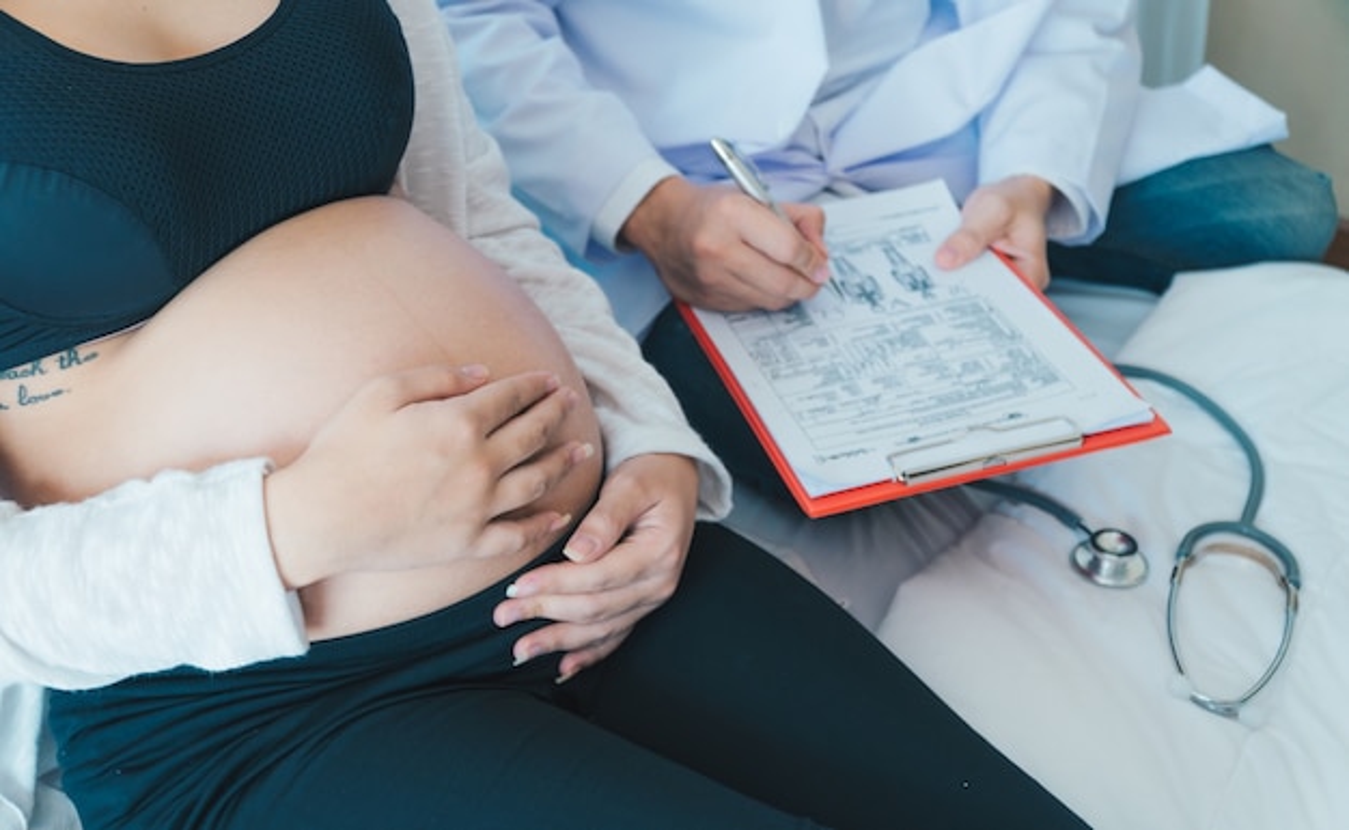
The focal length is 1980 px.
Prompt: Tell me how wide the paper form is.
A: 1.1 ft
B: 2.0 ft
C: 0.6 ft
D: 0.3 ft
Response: C

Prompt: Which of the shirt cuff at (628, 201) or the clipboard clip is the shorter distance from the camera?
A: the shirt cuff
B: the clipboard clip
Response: B

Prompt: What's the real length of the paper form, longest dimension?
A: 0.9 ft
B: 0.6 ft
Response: A

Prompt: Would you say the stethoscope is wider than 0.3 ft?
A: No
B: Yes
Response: B

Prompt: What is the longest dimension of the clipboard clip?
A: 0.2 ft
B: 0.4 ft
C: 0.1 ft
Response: B

